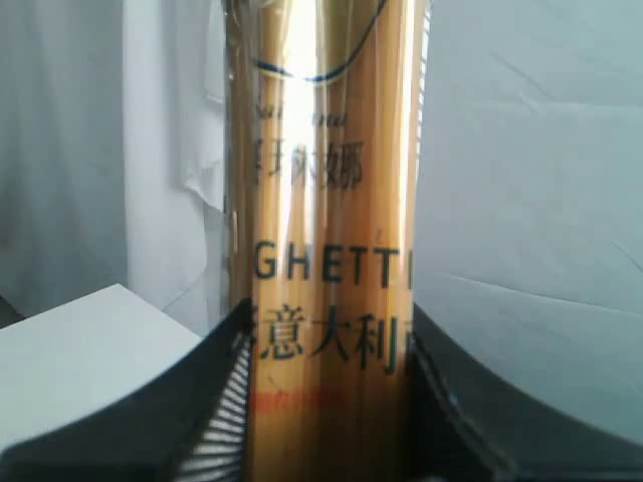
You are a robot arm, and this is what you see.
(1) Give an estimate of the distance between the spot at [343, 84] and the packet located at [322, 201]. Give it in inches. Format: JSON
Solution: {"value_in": 0.9}
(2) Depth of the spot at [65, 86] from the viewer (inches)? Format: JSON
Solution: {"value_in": 49.2}
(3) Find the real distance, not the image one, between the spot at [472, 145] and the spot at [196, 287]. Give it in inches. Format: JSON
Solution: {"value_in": 30.9}
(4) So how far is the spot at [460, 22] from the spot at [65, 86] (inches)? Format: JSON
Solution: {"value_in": 40.7}
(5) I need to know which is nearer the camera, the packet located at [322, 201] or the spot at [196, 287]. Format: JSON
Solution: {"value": "packet located at [322, 201]"}
